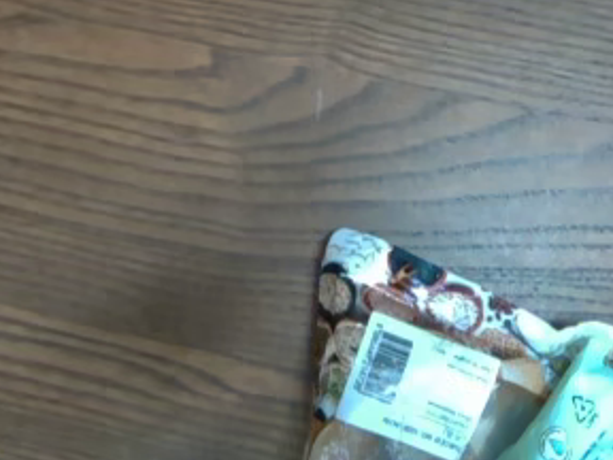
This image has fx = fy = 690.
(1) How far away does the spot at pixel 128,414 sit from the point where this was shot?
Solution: 27.9 centimetres.
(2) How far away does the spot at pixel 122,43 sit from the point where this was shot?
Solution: 29.0 centimetres.
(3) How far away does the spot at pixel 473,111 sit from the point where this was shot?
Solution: 27.9 centimetres.
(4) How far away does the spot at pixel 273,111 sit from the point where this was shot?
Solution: 28.4 centimetres.
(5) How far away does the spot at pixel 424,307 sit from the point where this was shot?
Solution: 25.1 centimetres.
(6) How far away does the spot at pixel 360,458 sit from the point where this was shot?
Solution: 23.7 centimetres.
